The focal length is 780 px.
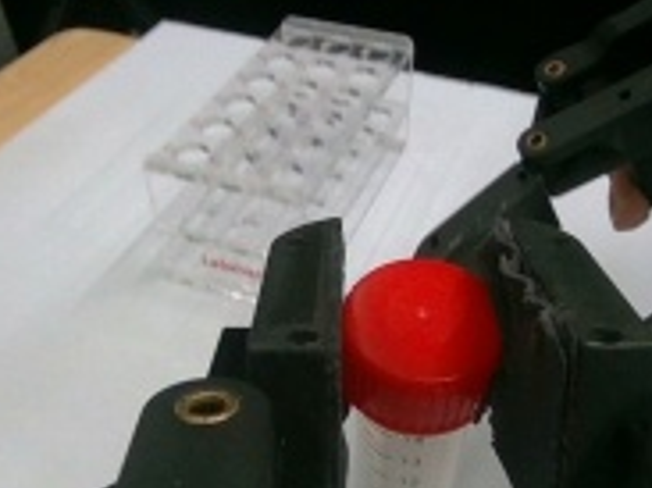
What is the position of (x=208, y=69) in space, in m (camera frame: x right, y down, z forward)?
(-0.084, -0.125, 0.560)

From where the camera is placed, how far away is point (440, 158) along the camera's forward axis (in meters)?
0.476

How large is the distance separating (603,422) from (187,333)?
314mm

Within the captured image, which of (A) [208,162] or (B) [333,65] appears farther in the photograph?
(B) [333,65]

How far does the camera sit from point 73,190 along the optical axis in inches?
18.02

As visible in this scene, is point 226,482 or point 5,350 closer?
point 226,482

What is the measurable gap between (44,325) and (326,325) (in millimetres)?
330

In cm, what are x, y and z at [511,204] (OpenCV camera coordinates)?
(4.5, -0.9, 18.8)

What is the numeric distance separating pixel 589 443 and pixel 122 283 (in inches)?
13.79

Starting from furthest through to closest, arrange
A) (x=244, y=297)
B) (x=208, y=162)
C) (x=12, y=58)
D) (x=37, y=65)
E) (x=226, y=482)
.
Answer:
(x=12, y=58) > (x=37, y=65) > (x=244, y=297) > (x=208, y=162) > (x=226, y=482)

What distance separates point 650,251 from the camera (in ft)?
1.327

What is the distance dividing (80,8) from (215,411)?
1.575 meters

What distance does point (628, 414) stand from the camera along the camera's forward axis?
7.1 cm

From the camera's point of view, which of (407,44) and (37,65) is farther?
(37,65)

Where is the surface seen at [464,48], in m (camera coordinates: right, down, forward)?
(0.174, -0.244, 0.969)

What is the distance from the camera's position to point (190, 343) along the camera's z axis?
0.365 metres

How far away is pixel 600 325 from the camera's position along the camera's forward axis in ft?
0.237

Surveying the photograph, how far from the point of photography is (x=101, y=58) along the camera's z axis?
62.1 cm

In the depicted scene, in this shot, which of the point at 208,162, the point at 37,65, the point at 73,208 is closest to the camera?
the point at 208,162

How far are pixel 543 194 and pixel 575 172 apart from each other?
1.3 centimetres

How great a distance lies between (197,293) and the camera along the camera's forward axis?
391mm

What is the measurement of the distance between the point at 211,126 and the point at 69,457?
0.165m

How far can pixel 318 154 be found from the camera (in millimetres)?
360
